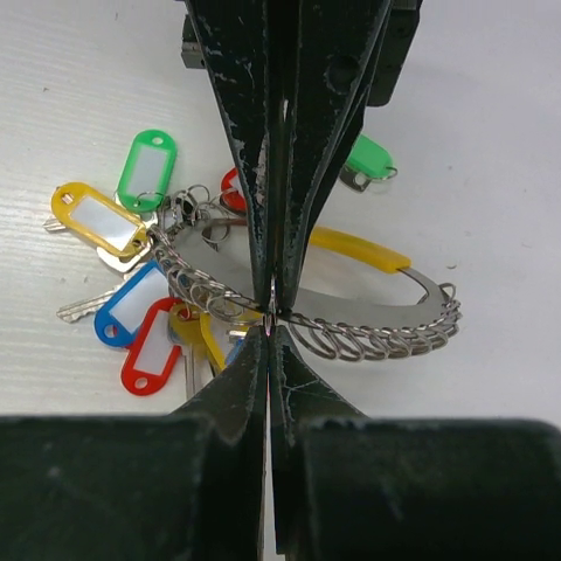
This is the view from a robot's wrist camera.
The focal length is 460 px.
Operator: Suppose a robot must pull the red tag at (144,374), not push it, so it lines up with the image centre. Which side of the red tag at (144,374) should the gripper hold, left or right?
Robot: right
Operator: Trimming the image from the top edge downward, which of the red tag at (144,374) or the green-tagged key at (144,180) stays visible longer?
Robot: the red tag
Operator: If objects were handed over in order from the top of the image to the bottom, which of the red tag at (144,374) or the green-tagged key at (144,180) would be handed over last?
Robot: the red tag
